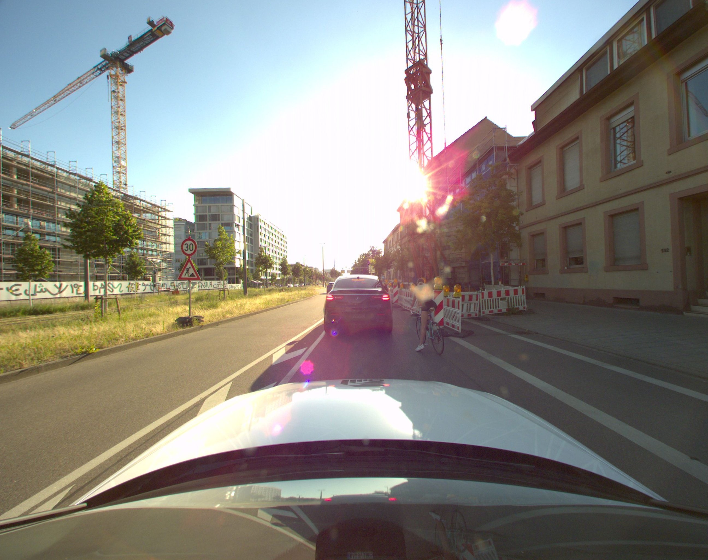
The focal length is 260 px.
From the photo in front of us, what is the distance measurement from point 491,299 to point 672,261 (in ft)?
17.7

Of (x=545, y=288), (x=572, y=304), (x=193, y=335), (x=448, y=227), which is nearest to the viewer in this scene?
(x=193, y=335)

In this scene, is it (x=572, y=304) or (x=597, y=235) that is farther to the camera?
(x=572, y=304)

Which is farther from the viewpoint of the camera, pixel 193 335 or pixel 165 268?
pixel 165 268

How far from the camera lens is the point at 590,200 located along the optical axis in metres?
11.2

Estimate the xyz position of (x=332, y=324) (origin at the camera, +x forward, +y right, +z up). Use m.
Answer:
(7.59, -0.76, -1.30)

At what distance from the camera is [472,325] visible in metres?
8.92

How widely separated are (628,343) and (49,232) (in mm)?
61310

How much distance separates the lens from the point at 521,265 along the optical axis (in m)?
15.7

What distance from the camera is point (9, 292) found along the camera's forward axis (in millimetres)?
29981

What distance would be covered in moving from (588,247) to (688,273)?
10.8ft

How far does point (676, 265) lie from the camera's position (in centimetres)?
827

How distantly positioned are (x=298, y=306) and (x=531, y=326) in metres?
11.8

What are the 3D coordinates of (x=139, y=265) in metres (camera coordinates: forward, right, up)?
(31.00, -25.70, 1.51)

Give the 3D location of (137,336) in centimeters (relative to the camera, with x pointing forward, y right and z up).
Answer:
(658, -551, -142)

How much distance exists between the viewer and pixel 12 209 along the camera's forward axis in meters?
36.2

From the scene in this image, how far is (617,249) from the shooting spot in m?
10.2

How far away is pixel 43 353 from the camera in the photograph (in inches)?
215

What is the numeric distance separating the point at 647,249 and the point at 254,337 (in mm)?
13147

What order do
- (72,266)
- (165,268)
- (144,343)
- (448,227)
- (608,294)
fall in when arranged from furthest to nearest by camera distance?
(165,268)
(72,266)
(448,227)
(608,294)
(144,343)

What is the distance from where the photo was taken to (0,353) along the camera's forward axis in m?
5.12

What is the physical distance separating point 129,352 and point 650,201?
15726 millimetres

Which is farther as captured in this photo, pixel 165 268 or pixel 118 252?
pixel 165 268
